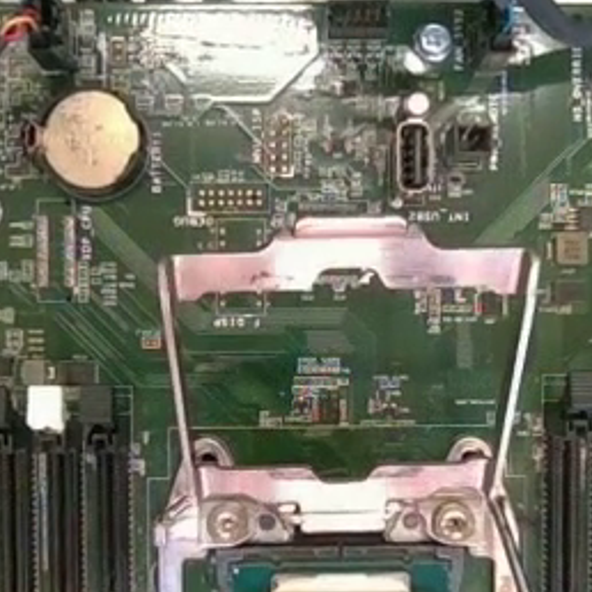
What does the coin battery measure across?
[A] 0.3 centimetres
[B] 0.6 centimetres
[C] 2.3 centimetres
[D] 1.1 centimetres
[C]
Determine the distance from the cpu cover at (345,260) to the coin battery at (92,138).
[A] 5.7 centimetres
[B] 55.3 centimetres
[C] 12.1 centimetres
[D] 25.9 centimetres
[A]
